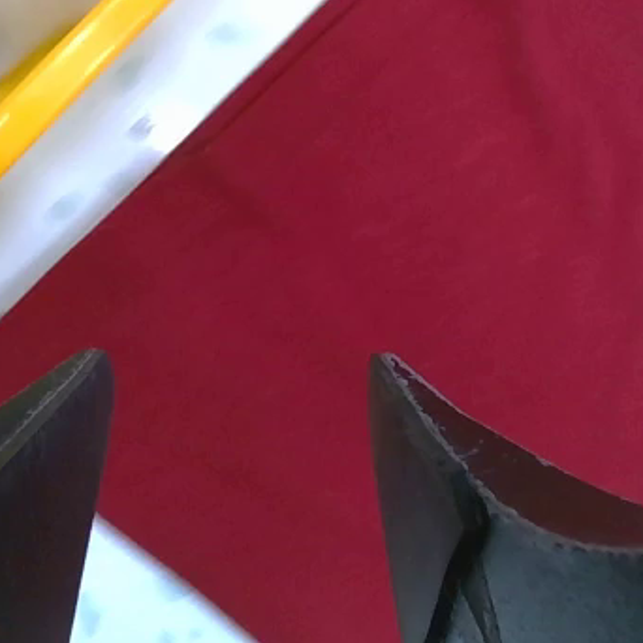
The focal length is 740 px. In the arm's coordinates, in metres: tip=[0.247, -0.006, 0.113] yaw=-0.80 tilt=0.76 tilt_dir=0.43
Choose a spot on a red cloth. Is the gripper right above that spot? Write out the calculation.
Red cloth: pixel (551, 164)
Spot straight below the gripper: (154, 279)
Error right in the image ~ 0.161 m
Error up in the image ~ 0.038 m
Image right, in the arm's axes = (cos(yaw), sin(yaw)) = (cos(-0.80), sin(-0.80)) = (0.697, -0.717)
Image up, in the arm's axes = (-sin(yaw), cos(yaw)) = (0.717, 0.697)
Move = error right * image right + error up * image up = 0.161 * (0.697, -0.717) + 0.038 * (0.717, 0.697) = (0.139, -0.089) m
Target = tip + move = (0.247, -0.006) + (0.139, -0.089) = (0.386, -0.095) m
Length of the move = sqrt(0.139**2 + (-0.089)**2) = 0.165 m
Lined up (within 0.02 m)? 0.165 >= 0.02, so no
